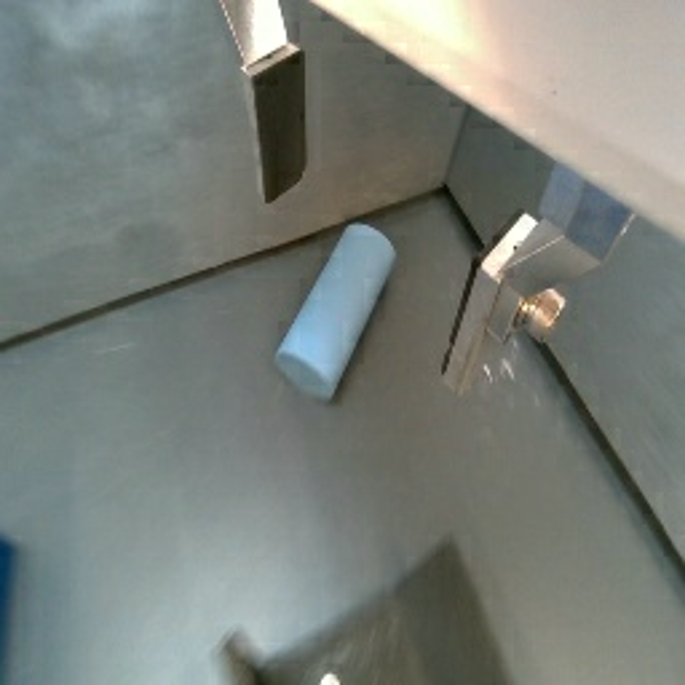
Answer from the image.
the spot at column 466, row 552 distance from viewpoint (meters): 0.233
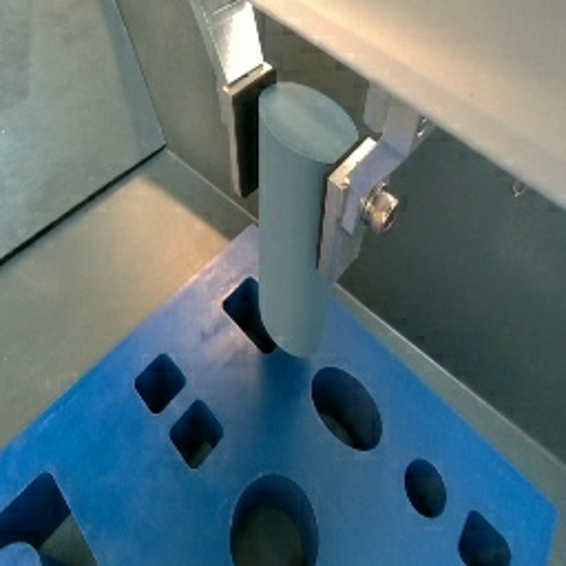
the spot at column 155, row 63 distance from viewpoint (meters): 0.356
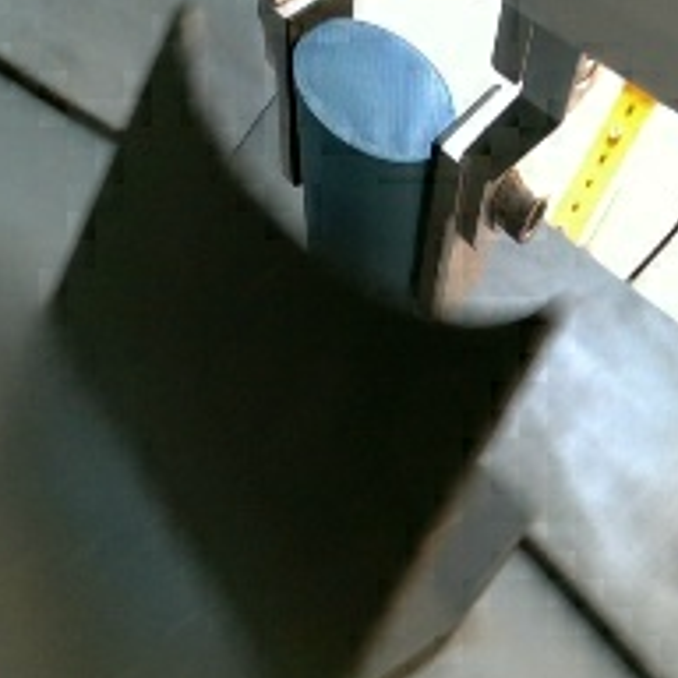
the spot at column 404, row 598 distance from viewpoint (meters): 0.100
